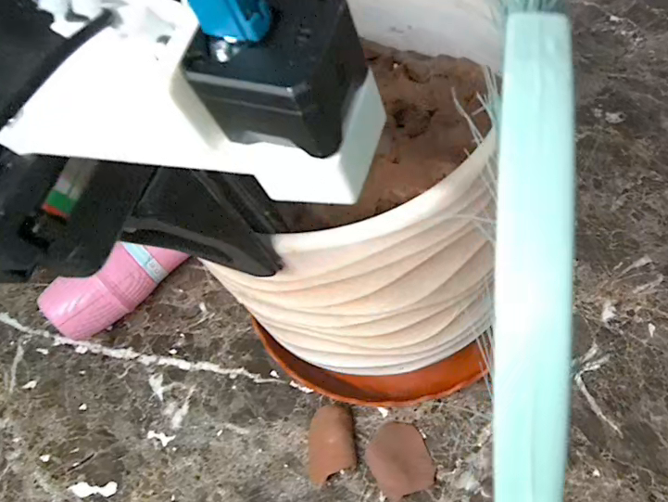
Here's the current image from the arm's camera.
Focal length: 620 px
Please tell me the depth of the point at (233, 115) as seen from the camera. In cm, please.
Answer: 17
Check: the point at (76, 162) nearer than 10 centimetres to camera?
Answer: No
Please report the distance between the lens and the point at (299, 84). In cm, please.
Answer: 15
Is the point at (26, 297) or the point at (270, 425) the nearer one?
Answer: point at (270, 425)
Please report the distance between the lens and the point at (438, 364). In cm, please.
Answer: 38
